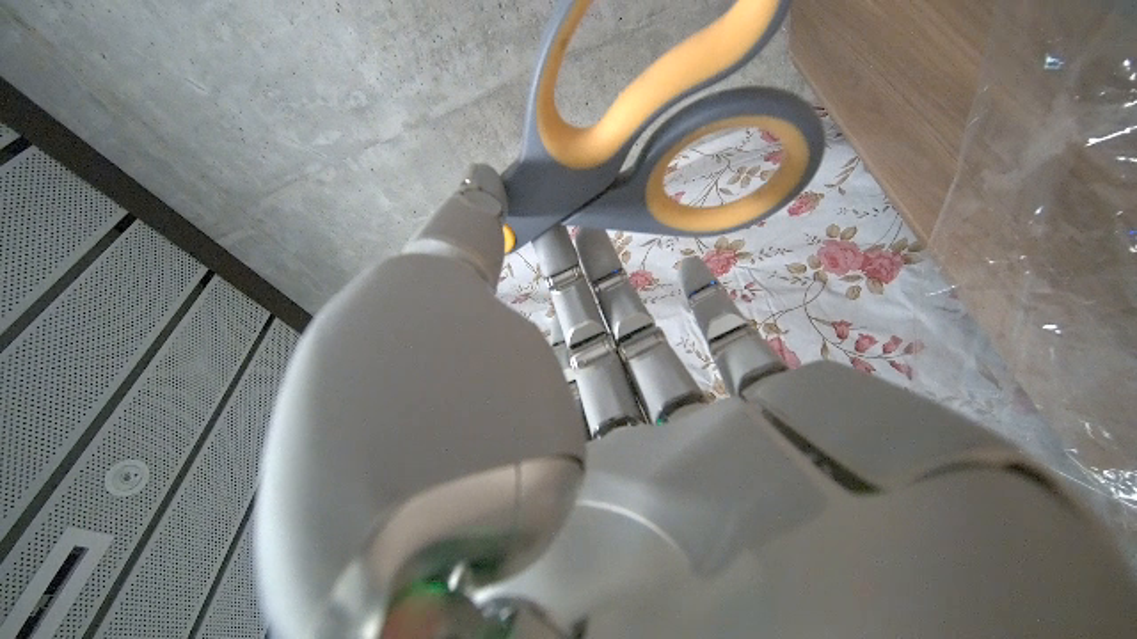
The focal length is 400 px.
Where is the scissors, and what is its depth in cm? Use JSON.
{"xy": [571, 187], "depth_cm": 13.1}
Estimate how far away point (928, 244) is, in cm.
45.6
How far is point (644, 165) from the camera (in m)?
0.122
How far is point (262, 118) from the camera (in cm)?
92.2
